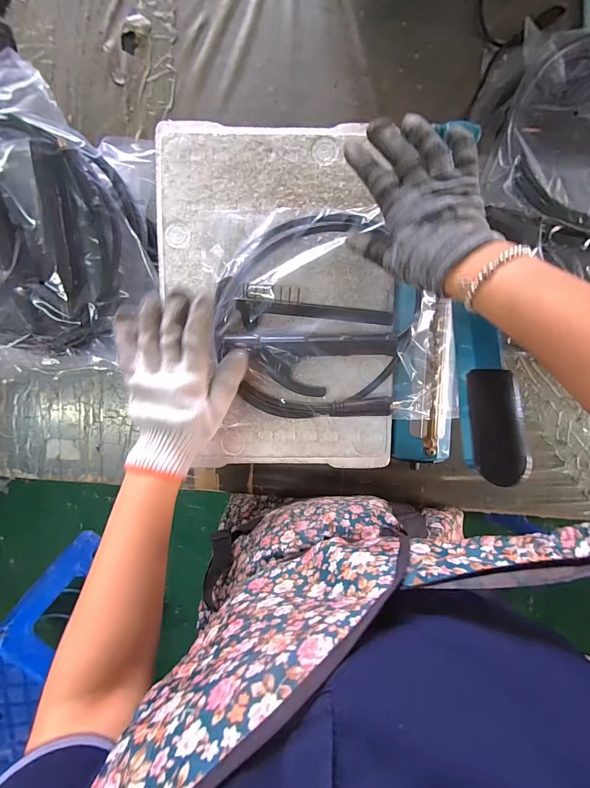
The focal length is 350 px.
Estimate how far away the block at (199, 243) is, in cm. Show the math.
Opposite edges: (272, 127), (272, 463)
Physical span ≈ 39.0 cm
Span in the image = 463 - 127 = 336 px
Depth = focal length * physical span / span in the image = 350 * 39.0 / 336 = 40.6 cm
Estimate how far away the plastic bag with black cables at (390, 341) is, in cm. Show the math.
Opposite edges: (215, 325), (452, 324)
Physical span ≈ 27.8 cm
Span in the image = sqrt((452 - 215)^2 + (325 - 324)^2) = 237 px
Depth = focal length * physical span / span in the image = 350 * 27.8 / 237 = 41.1 cm
